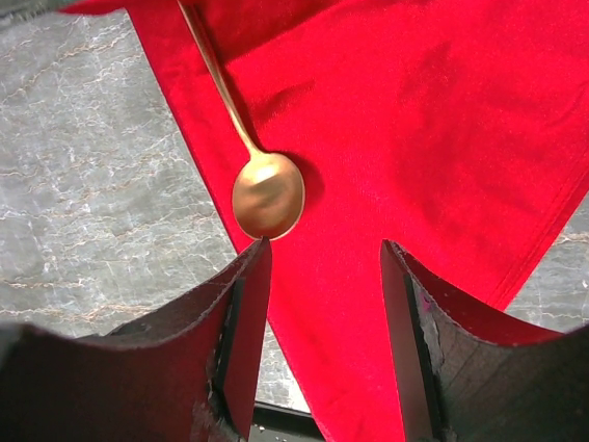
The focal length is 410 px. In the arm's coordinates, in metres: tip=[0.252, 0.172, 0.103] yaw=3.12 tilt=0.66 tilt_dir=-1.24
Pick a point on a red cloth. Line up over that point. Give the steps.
Red cloth: pixel (451, 88)
Going straight down, the gripper lands at: (367, 191)
Gap right in the image ≈ 0.043 m
Gap up in the image ≈ 0.057 m
Image right, in the arm's axes = (cos(yaw), sin(yaw)) = (cos(3.12), sin(3.12)) = (-1.000, 0.022)
Image up, in the arm's axes = (-sin(yaw), cos(yaw)) = (-0.022, -1.000)
Move = gap right * image right + gap up * image up = 0.043 * (-1.000, 0.022) + 0.057 * (-0.022, -1.000) = (-0.044, -0.056) m
Goal = tip + move = (0.252, 0.172) + (-0.044, -0.056) = (0.208, 0.116) m
Length of the move = sqrt((-0.044)^2 + (-0.056)^2) = 0.071 m
Lined up to begin with (within 0.02 m)? 0.071 >= 0.02, so no
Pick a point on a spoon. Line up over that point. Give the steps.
Spoon: pixel (268, 187)
Going straight down, the gripper lands at: (367, 191)
Gap right in the image ≈ -0.057 m
Gap up in the image ≈ 0.002 m
Image right, in the arm's axes = (cos(yaw), sin(yaw)) = (cos(3.12), sin(3.12)) = (-1.000, 0.022)
Image up, in the arm's axes = (-sin(yaw), cos(yaw)) = (-0.022, -1.000)
Move = gap right * image right + gap up * image up = -0.057 * (-1.000, 0.022) + 0.002 * (-0.022, -1.000) = (0.057, -0.003) m
Goal = tip + move = (0.252, 0.172) + (0.057, -0.003) = (0.309, 0.169) m
Length of the move = sqrt(0.057^2 + (-0.003)^2) = 0.057 m
Lined up to begin with (within 0.02 m)? 0.057 >= 0.02, so no
